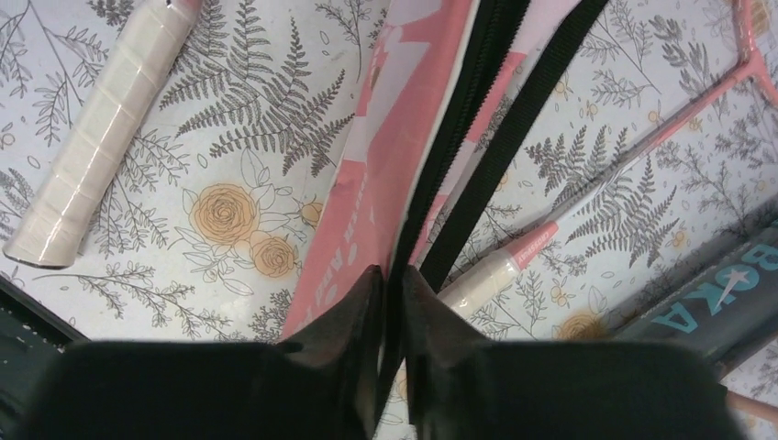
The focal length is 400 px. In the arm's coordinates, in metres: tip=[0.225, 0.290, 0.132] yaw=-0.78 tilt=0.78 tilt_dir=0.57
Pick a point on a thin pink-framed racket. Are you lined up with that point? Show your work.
Thin pink-framed racket: at (484, 280)
Going straight down, the gripper lands at: (390, 273)
Offset right in the picture ≈ 0.088 m
Offset up in the picture ≈ -0.037 m
Picture right, in the arm's axes = (cos(yaw), sin(yaw)) = (cos(-0.78), sin(-0.78)) = (0.711, -0.703)
Picture up, in the arm's axes = (-sin(yaw), cos(yaw)) = (0.703, 0.711)
Move = offset right * picture right + offset up * picture up = 0.088 * (0.711, -0.703) + (-0.037) * (0.703, 0.711) = (0.037, -0.088) m
Target = tip + move = (0.225, 0.290) + (0.037, -0.088) = (0.262, 0.202) m
Length of the move = sqrt(0.037^2 + (-0.088)^2) = 0.095 m
Lined up (within 0.02 m)? 0.095 >= 0.02, so no
